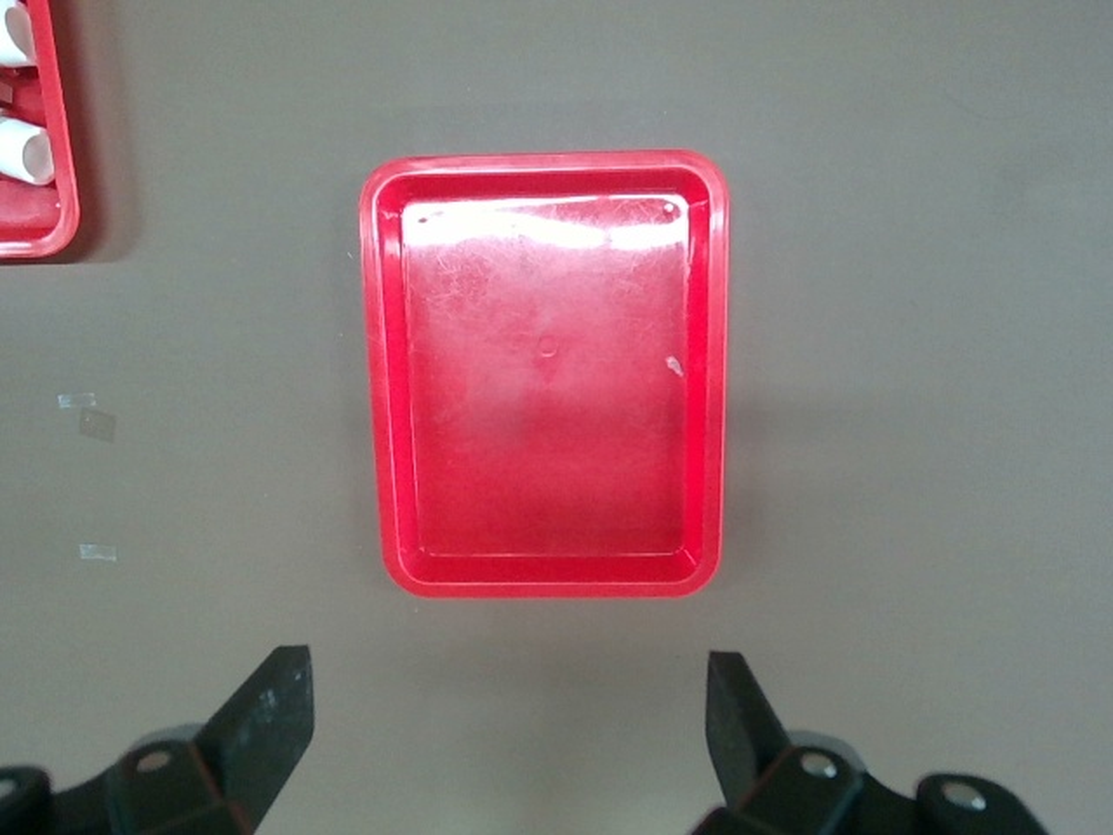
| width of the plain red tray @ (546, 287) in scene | 26.2 cm |
